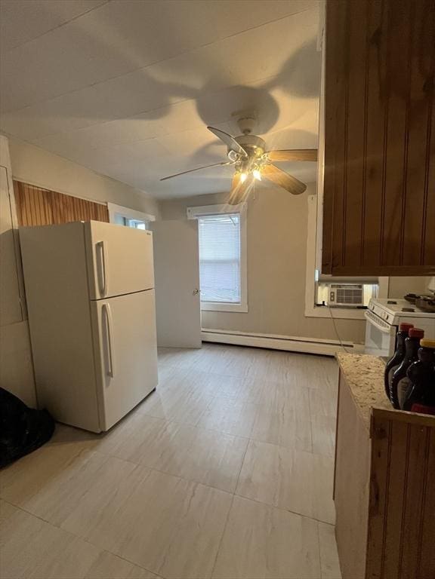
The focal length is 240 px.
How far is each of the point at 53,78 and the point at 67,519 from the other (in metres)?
2.42

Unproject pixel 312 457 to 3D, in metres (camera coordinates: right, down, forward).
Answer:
(0.66, 1.17, 1.67)

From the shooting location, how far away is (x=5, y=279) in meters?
1.92

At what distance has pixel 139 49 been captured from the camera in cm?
117

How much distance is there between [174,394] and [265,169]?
2272mm

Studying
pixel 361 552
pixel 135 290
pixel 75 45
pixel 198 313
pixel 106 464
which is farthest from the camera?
pixel 198 313

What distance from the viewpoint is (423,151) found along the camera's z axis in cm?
61

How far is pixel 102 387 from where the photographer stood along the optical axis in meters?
1.86

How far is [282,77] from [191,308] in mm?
2849

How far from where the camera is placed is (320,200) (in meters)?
0.74

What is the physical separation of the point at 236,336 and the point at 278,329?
2.08 feet

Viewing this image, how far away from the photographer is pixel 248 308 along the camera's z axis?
368 centimetres

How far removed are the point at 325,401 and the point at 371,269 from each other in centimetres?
211

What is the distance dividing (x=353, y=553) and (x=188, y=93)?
92.5 inches

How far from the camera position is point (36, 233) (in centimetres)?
188

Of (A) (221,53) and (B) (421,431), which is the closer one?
(B) (421,431)

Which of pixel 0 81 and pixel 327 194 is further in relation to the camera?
pixel 0 81

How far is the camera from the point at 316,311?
3.35 meters

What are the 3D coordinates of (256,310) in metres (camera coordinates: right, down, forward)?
(0.59, 0.31, 3.65)

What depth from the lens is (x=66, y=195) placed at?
7.91ft

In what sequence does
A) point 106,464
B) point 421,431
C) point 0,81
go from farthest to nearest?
point 106,464 → point 0,81 → point 421,431

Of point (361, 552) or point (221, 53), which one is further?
point (221, 53)

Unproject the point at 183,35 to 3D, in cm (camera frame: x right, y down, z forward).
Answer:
(-16, -116, 110)
